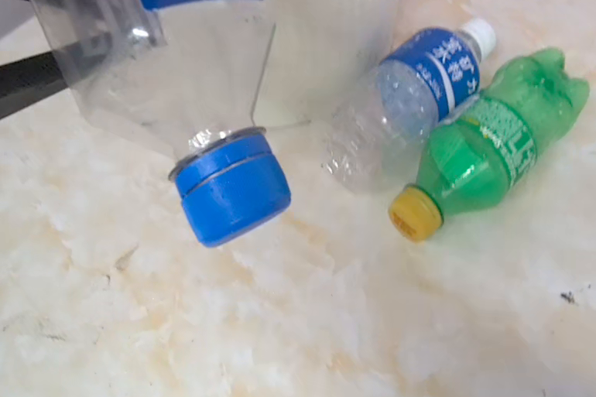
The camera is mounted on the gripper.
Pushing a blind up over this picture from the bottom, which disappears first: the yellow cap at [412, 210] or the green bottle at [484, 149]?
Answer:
the yellow cap
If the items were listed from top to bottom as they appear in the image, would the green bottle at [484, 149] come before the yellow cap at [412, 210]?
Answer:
yes
